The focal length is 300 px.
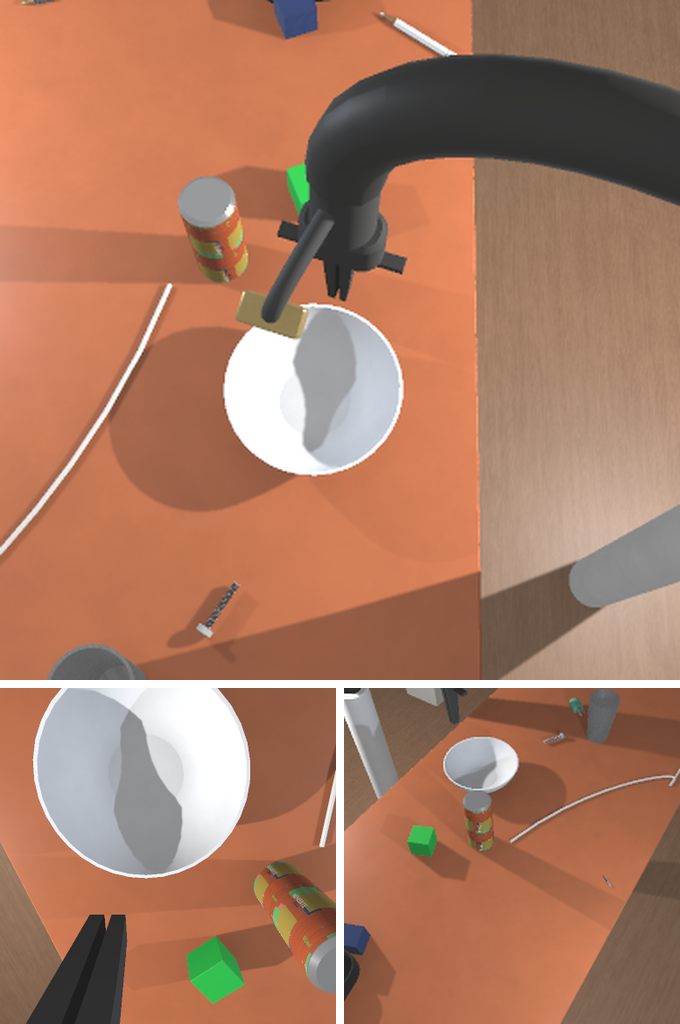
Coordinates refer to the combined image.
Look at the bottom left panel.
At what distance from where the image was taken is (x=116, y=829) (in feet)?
0.934

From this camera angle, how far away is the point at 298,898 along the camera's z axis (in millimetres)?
247

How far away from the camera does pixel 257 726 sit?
26.9 cm

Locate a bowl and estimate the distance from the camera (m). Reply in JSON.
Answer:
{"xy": [141, 776], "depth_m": 0.278}

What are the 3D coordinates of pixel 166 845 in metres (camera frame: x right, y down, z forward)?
(-0.001, -0.011, 0.283)

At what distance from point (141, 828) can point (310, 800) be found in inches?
6.77

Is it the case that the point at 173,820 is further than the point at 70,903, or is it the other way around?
the point at 70,903

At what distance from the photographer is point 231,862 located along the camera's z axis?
1.039ft

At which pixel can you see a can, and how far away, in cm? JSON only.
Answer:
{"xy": [318, 930], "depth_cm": 20.9}

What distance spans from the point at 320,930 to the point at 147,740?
210 mm

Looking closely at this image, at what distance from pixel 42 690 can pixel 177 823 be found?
163 millimetres

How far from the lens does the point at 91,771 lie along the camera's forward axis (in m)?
0.271

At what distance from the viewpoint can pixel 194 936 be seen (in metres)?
0.349

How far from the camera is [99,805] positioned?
11.05 inches

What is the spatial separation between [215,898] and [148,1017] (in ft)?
0.636

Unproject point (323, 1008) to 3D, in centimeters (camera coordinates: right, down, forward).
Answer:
(21.1, 20.6, 39.7)

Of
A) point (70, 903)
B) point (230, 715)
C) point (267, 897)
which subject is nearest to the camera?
point (230, 715)

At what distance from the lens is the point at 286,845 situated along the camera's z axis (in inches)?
12.27

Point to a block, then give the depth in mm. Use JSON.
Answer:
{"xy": [214, 970], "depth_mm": 313}
